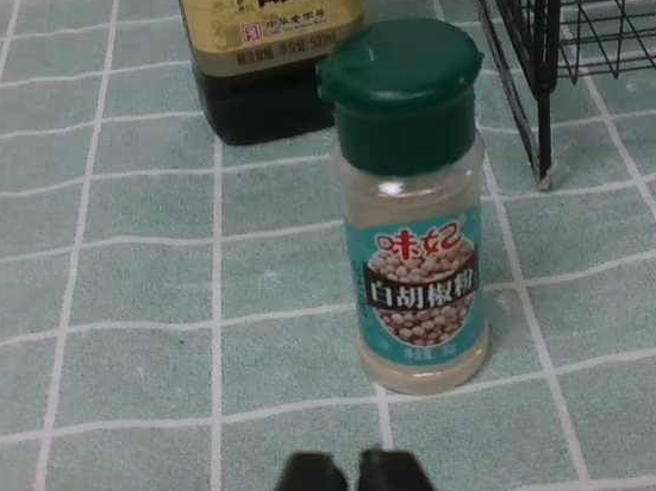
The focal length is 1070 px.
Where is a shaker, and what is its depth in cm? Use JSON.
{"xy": [411, 209], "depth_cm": 25.9}
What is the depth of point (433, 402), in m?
0.30
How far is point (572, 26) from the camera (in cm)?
43.9
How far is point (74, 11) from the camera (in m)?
0.49
